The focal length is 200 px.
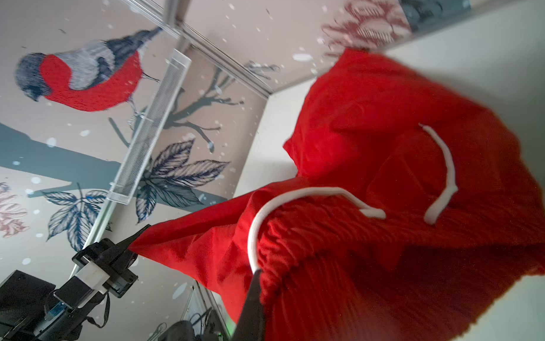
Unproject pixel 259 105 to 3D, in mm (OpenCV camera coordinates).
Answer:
(-59, -264, 863)

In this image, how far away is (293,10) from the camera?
0.470 metres

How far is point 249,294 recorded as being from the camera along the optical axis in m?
0.078

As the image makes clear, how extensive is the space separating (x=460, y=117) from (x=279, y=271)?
292mm

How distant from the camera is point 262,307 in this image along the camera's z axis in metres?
0.070

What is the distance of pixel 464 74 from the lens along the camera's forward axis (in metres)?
0.290

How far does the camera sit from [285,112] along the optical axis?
2.187 ft

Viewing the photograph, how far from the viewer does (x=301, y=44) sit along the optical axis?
1.817ft

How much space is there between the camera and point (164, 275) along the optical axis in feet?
2.427

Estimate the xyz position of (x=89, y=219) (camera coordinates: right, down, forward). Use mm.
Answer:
(-565, 140, 612)

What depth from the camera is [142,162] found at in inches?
24.04

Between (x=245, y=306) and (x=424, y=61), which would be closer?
(x=245, y=306)

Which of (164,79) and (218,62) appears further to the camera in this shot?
(218,62)

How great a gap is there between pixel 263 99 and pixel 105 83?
54.5 centimetres

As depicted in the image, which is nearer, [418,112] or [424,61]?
[418,112]

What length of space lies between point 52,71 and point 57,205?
0.352 metres

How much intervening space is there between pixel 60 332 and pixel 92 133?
0.482 m

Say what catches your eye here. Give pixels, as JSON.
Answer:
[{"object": "white drawstring", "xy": [451, 171]}]
